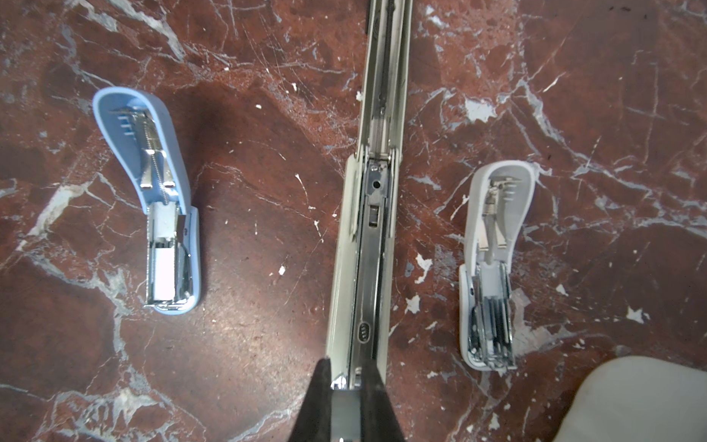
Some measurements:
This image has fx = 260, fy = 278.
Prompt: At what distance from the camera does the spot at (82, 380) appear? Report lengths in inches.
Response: 5.6 inches

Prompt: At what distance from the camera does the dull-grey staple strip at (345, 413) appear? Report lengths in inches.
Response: 3.0 inches

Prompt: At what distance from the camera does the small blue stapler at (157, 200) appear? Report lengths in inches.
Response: 5.4 inches

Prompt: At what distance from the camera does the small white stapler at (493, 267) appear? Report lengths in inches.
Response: 5.9 inches

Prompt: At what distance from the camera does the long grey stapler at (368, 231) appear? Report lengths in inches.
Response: 5.3 inches

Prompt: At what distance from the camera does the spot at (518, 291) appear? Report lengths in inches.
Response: 6.5 inches

